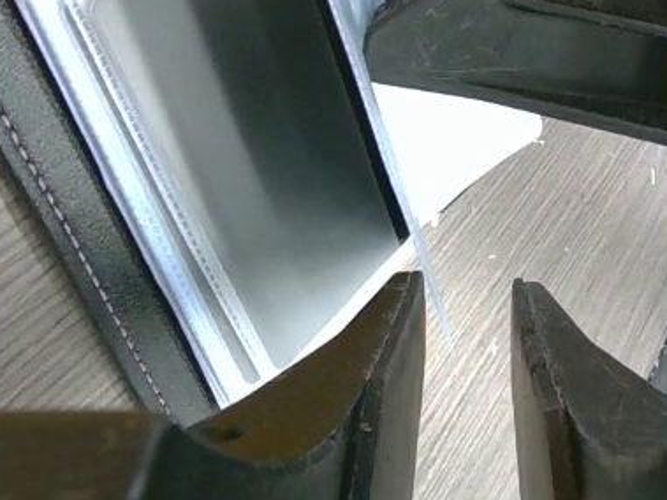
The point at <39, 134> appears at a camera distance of 14.3 centimeters.
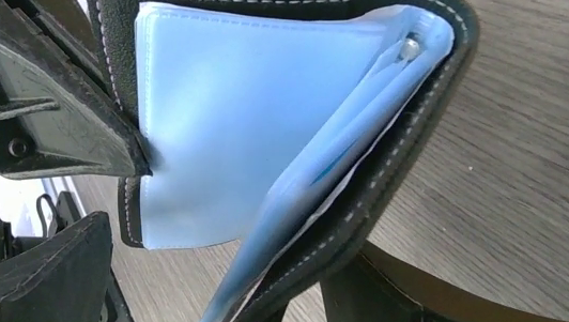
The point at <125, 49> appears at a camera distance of 10.1 centimeters.
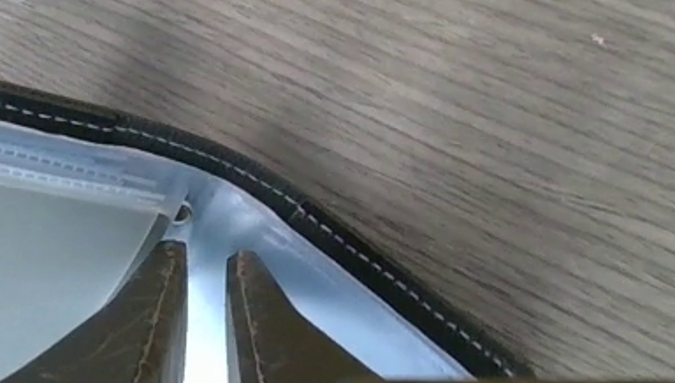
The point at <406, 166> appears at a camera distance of 16.2 centimeters.
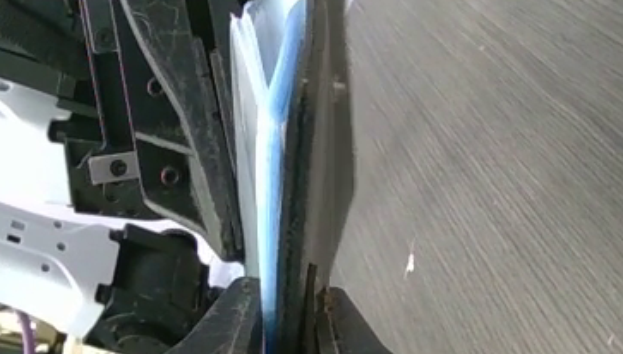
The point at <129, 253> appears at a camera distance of 49.6 centimeters.
